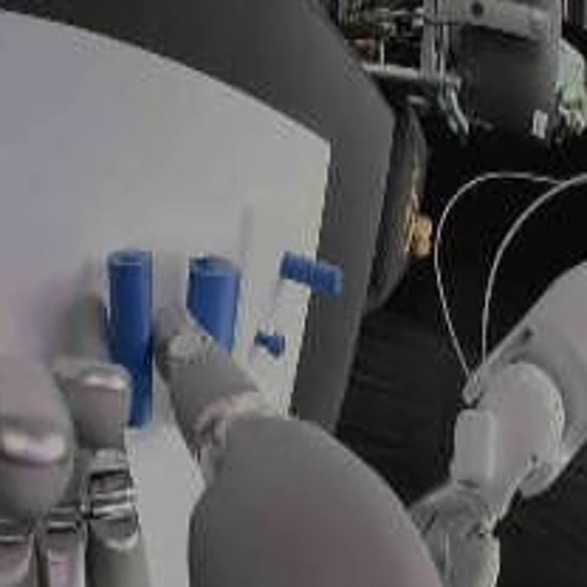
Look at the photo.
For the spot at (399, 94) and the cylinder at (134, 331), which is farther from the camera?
the spot at (399, 94)
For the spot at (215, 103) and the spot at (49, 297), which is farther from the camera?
the spot at (215, 103)
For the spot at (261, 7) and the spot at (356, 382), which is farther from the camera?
the spot at (356, 382)
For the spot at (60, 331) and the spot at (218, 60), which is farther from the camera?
the spot at (218, 60)
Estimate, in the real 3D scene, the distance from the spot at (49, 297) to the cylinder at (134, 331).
3.3 cm
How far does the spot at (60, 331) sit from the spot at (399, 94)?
151.4 cm
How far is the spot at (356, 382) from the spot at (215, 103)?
200.3 cm
